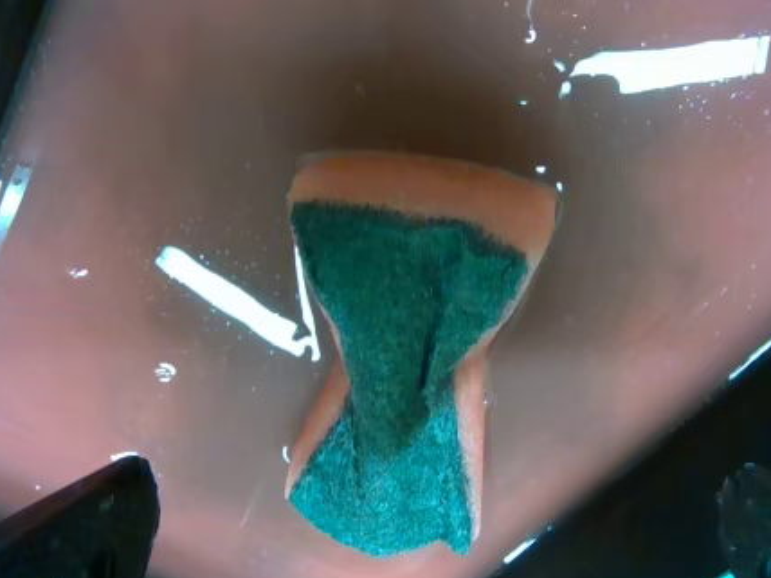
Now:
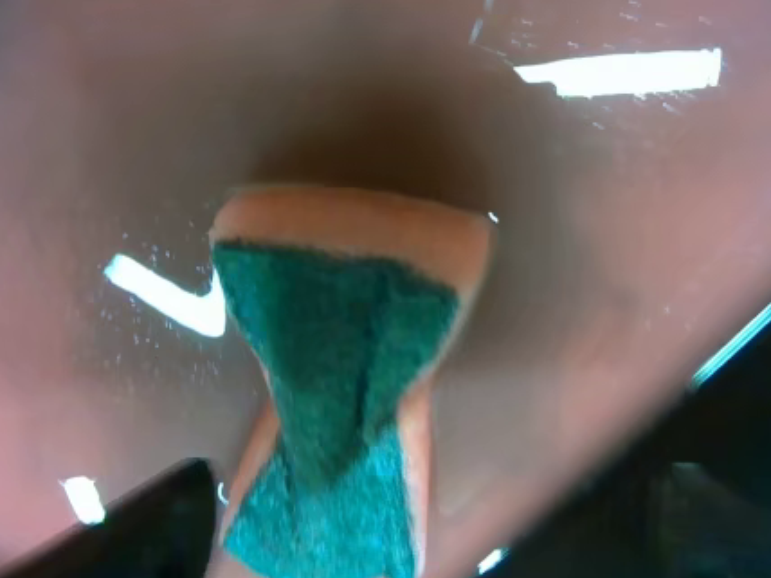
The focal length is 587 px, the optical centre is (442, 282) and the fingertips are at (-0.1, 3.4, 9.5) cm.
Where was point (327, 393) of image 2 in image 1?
[398, 351]
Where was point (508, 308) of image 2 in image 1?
[567, 284]
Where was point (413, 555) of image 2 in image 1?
[470, 518]
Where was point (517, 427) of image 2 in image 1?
[570, 402]
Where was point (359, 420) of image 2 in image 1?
[423, 381]
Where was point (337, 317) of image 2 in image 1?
[410, 276]
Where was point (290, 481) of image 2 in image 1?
[357, 439]
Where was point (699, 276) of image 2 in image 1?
[762, 252]
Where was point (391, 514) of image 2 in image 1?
[449, 476]
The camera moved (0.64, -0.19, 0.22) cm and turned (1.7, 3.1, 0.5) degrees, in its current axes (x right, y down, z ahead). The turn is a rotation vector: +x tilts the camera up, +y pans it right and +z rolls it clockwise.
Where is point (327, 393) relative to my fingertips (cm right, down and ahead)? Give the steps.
Match in image 1: (398, 351)
Lens distortion: small
With the camera's turn undone = (398, 351) rotated by (-1.7, -3.1, -0.5) degrees = (366, 370)
Disparity in x = 366 - 327 = 39 px
Pixels from centre = 366 - 442 = -76 px
Depth = (focal length · move right - pixels from centre · move ahead) / disparity = (587 · 0.64 - (-76) · 0.22) / 39 = (375.68 - (-16.72)) / 39 = 392.4 / 39 = 10.1 cm
Right of the camera = (x - centre x) · depth / focal length = (327 - 442) · 10.1 / 587 = -2.0 cm
Down from the camera = (y - centre y) · depth / focal length = (393 - 282) · 10.1 / 587 = 1.9 cm
Offset = (right, down, depth) - fingertips = (-2.0, 1.9, 10.1) - (-0.1, 3.4, 9.5) = (-1.9, -1.5, 0.6) cm
Would closing now pinch that exact spot? maybe
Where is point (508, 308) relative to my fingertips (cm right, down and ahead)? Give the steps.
Match in image 1: (567, 284)
Lens distortion: small
With the camera's turn undone = (567, 284) rotated by (-1.7, -3.1, -0.5) degrees = (534, 300)
Disparity in x = 534 - 508 = 26 px
Pixels from centre = 534 - 442 = 92 px
Depth = (focal length · move right - pixels from centre · move ahead) / disparity = (587 · 0.64 - 92 · 0.22) / 26 = (375.68 - 20.24) / 26 = 355.44 / 26 = 13.7 cm
Right of the camera = (x - centre x) · depth / focal length = (508 - 442) · 13.7 / 587 = 1.5 cm
Down from the camera = (y - centre y) · depth / focal length = (308 - 282) · 13.7 / 587 = 0.6 cm
Offset = (right, down, depth) - fingertips = (1.5, 0.6, 13.7) - (-0.1, 3.4, 9.5) = (1.6, -2.8, 4.2) cm
Would closing now pinch that exact spot? no
